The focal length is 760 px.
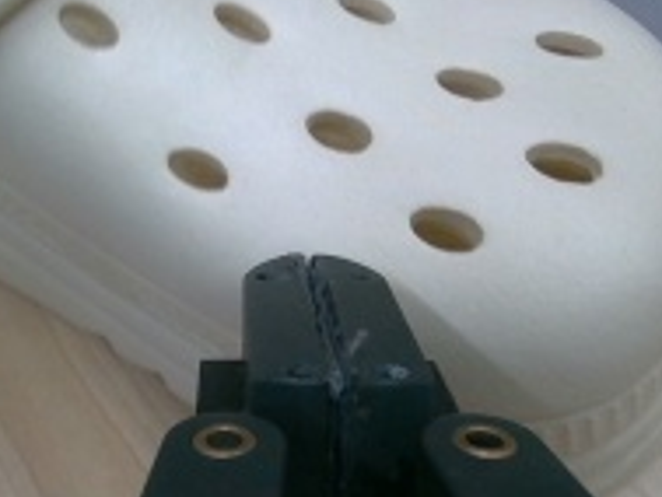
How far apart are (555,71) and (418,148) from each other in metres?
0.02

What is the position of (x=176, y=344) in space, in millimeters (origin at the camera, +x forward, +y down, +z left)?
(136, 17, 28)

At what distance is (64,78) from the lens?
0.11 meters

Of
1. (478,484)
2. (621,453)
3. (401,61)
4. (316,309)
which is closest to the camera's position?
(478,484)

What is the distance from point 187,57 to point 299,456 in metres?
0.06

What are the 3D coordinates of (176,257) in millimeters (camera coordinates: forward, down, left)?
(110, 1, 23)

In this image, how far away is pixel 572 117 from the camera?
10.2 centimetres

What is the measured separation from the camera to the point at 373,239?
0.10m

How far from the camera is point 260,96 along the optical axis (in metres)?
0.11

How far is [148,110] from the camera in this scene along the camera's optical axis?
0.11m

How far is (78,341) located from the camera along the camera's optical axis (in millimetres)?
167

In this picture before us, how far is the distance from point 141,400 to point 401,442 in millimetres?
98

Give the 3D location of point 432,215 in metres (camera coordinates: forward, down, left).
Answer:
(0.097, -0.004, -0.012)

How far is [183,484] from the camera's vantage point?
63mm

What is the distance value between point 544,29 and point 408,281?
4.6 cm

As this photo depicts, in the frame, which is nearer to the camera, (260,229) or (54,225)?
(260,229)

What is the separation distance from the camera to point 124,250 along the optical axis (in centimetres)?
12.1

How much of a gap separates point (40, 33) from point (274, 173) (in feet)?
0.15

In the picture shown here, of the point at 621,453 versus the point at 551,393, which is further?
the point at 621,453

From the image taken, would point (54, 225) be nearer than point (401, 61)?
No

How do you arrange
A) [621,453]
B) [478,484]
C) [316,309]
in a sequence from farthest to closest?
[621,453] → [316,309] → [478,484]

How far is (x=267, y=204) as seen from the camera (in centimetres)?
10.0
